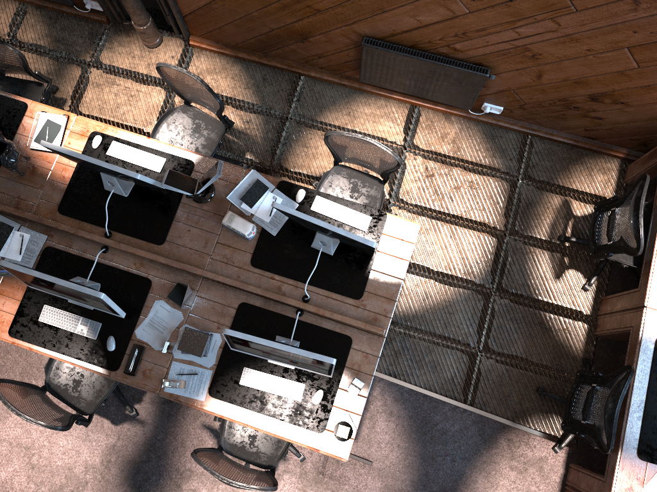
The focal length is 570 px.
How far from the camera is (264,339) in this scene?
3436 mm

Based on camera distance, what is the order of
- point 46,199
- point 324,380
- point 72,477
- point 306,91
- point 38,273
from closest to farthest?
point 38,273 < point 324,380 < point 46,199 < point 72,477 < point 306,91

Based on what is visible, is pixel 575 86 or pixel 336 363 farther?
pixel 575 86

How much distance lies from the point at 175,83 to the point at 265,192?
1.09 meters

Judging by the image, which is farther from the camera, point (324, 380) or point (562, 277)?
point (562, 277)

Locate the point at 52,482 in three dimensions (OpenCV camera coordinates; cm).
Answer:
(-218, 187, 450)

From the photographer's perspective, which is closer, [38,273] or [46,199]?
[38,273]

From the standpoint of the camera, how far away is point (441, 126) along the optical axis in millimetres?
5101

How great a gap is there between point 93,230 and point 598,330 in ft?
13.2

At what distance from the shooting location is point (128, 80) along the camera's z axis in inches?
206

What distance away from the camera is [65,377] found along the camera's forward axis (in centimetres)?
422

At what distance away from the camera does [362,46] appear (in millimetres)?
4419

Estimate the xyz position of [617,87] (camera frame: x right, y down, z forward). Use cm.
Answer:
(210, -116, 414)

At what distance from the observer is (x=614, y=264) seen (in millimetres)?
4806

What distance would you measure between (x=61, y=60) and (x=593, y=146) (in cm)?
487

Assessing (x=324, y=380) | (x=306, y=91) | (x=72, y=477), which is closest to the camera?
(x=324, y=380)

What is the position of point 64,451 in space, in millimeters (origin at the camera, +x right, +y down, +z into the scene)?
(-2109, 1643, 4545)

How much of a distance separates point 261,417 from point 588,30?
3.34 metres

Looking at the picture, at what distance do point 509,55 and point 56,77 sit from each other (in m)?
3.98

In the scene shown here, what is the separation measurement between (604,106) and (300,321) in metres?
2.87

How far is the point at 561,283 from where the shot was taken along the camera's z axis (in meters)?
4.79

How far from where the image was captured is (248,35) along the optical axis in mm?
4925

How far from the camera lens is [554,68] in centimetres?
413
